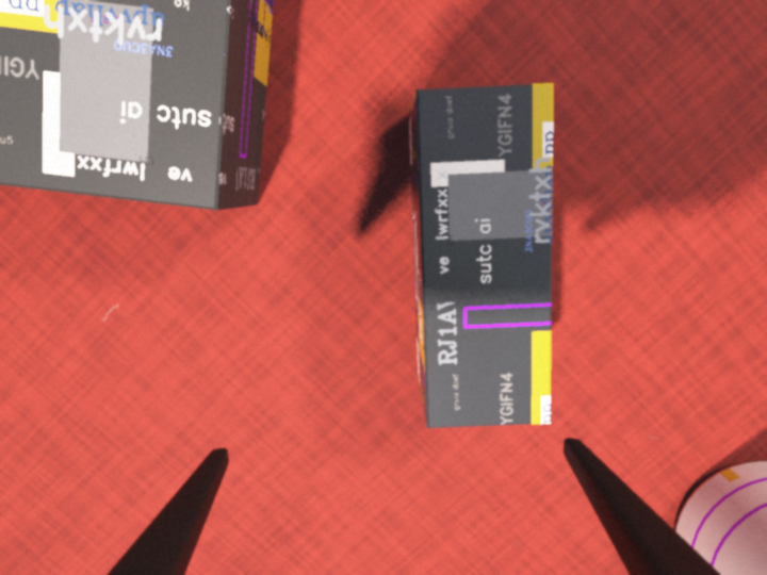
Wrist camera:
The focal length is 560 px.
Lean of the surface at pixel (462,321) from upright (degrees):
90°
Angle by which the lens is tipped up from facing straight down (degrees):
10°
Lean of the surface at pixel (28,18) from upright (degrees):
90°
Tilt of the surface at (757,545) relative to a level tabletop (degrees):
90°
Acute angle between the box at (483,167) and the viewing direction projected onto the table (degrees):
4°
